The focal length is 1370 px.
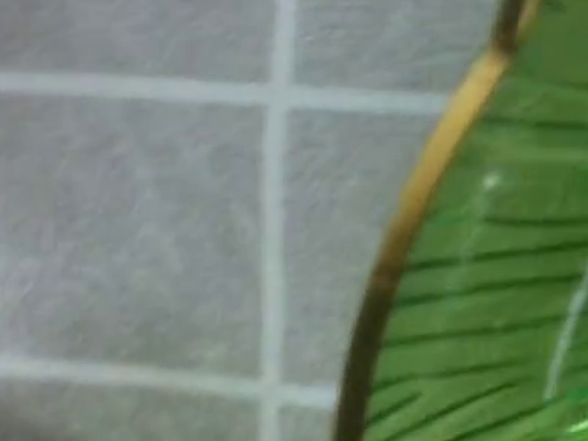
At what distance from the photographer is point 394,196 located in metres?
0.182

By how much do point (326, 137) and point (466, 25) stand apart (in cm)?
2.4

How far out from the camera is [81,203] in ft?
0.646

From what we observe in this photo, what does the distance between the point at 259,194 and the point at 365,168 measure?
1.5cm

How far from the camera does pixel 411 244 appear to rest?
142mm

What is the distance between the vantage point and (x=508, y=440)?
0.155 m

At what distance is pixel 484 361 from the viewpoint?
0.493ft

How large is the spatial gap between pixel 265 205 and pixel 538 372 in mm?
50

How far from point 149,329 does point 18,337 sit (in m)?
0.020

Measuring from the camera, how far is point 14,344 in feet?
0.657

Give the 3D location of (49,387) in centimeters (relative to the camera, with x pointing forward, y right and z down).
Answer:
(19.9, -3.4, 2.4)

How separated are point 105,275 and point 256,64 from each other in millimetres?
37

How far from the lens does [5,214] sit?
200 mm

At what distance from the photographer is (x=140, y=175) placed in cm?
19.4

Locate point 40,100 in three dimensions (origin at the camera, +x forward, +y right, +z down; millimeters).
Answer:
(198, -35, -16)

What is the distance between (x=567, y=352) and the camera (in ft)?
0.515

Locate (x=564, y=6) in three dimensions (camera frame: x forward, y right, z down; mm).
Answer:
(141, 28, -22)
